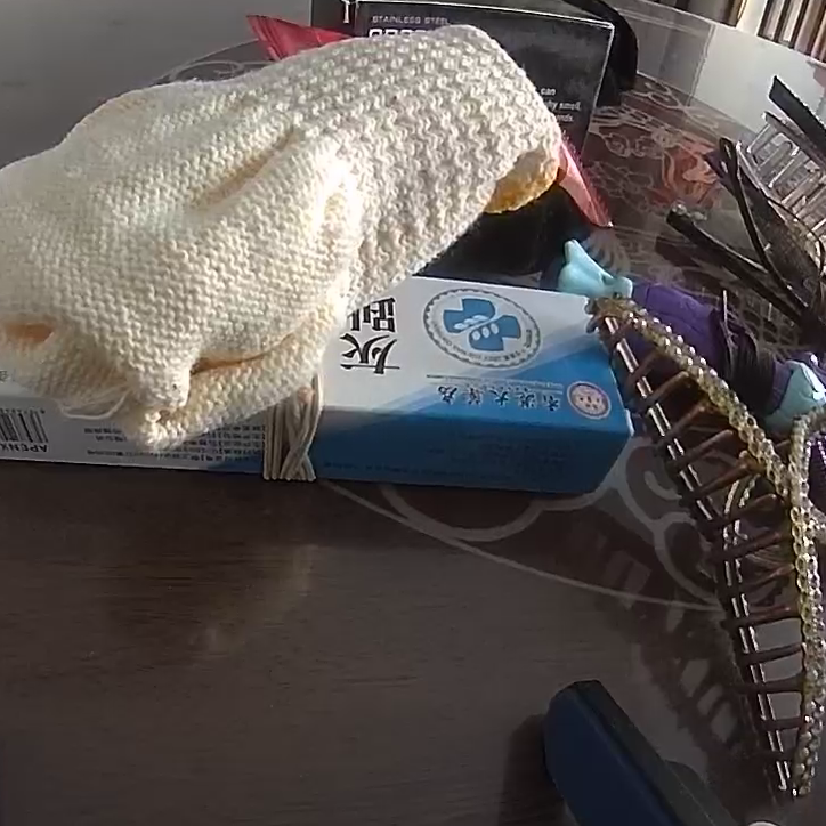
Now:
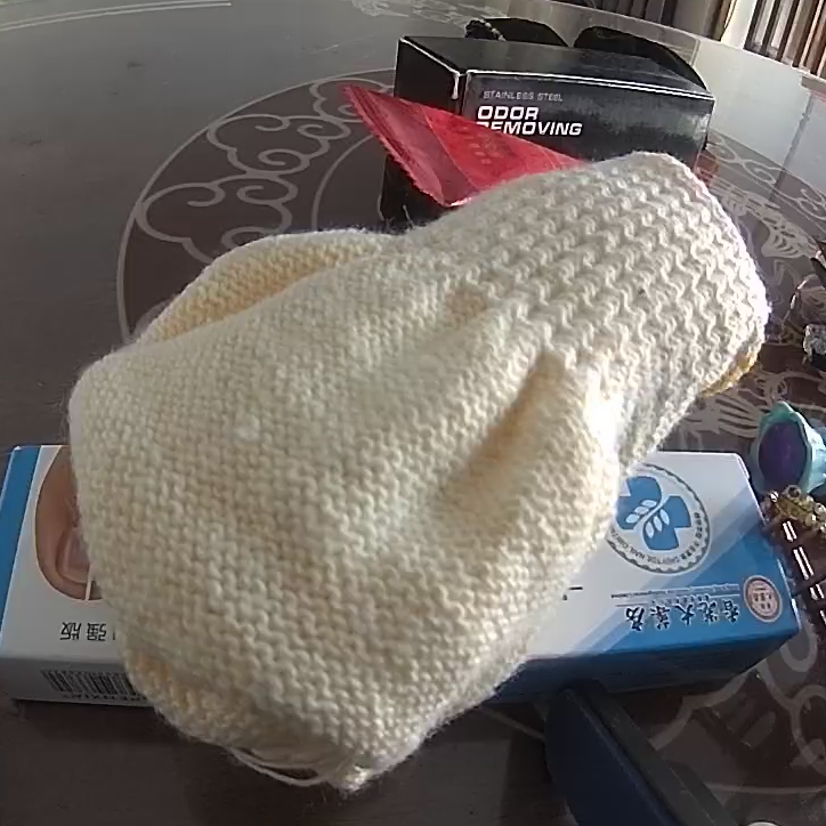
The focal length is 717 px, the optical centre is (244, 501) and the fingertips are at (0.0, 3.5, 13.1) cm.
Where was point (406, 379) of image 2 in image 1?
[179, 140]
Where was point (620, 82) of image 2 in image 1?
[511, 9]
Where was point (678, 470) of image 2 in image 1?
[515, 297]
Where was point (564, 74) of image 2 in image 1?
[453, 2]
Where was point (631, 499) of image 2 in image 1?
[462, 312]
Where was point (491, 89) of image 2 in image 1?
[378, 14]
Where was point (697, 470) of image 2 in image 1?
[537, 301]
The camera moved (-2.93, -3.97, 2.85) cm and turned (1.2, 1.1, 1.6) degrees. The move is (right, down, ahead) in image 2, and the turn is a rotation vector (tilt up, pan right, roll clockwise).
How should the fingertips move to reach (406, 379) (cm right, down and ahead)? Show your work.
Same point in image 1: (179, 140)
Lens distortion: large, but it has little effect on this depth
With the camera's turn undone = (179, 140) rotated by (-1.2, -1.1, -1.6) degrees = (156, 160)
Disparity in x = 156 - 406 = -250 px
Pixels from centre = 156 - 244 = -88 px
Depth = (focal length × move right - pixels from centre × move ahead) / disparity = (717 × (-2.93) - (-88) × 2.85) / (-250) = (-2100.81 - (-250.8)) / (-250) = -1850.01 / (-250) = 7.4 cm
Right of the camera = (x - centre x) × depth / focal length = (406 - 244) × 7.4 / 717 = 1.7 cm
Down from the camera = (y - centre y) × depth / focal length = (379 - 501) × 7.4 / 717 = -1.3 cm
Offset = (right, down, depth) - fingertips = (1.7, -1.3, 7.4) - (0.0, 3.5, 13.1) = (1.7, -4.8, -5.7) cm
Between the fingers? no
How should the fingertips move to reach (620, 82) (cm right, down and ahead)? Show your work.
Same point in image 1: (511, 9)
Lens distortion: too large to triangulate
Depth by eye ≈ 15.9 cm
Right of the camera ≈ 10.8 cm
Down from the camera ≈ -12.0 cm
Offset = (right, down, depth) - fingertips = (10.8, -12.0, 15.9) - (0.0, 3.5, 13.1) = (10.8, -15.5, 2.8) cm
Between the fingers? no
